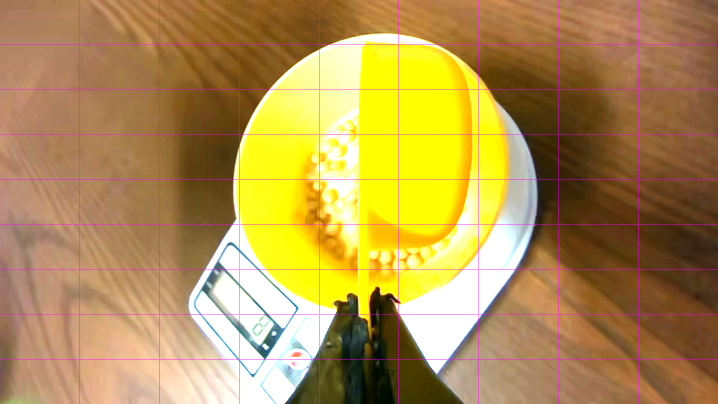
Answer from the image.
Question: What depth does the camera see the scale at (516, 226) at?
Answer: 0.169 metres

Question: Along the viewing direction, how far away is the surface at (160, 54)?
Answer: 0.336 metres

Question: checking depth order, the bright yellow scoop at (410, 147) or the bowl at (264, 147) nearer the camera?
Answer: the bright yellow scoop

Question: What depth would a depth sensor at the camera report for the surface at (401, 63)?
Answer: 0.098 metres

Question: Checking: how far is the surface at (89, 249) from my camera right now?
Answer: 0.316 metres

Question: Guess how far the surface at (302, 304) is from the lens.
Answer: 0.212 metres

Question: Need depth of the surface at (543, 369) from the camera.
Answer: 0.184 metres

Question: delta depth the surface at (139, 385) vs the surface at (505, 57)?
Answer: 0.045 metres

